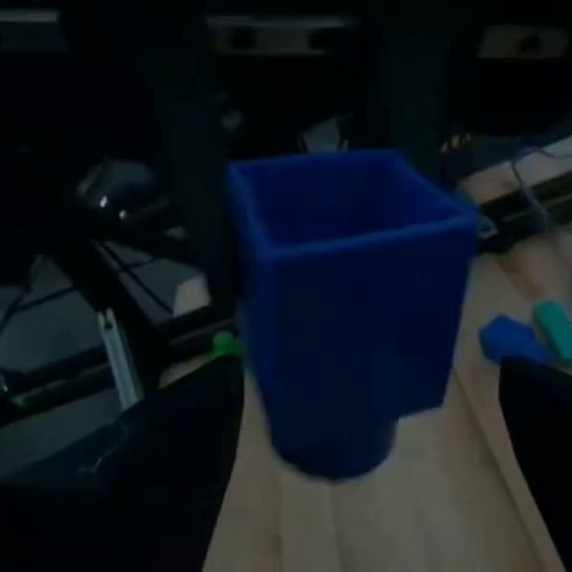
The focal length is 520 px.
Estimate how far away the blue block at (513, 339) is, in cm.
43.6
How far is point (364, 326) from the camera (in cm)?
7.3
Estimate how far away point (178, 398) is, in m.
0.083
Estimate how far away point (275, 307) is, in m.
0.069
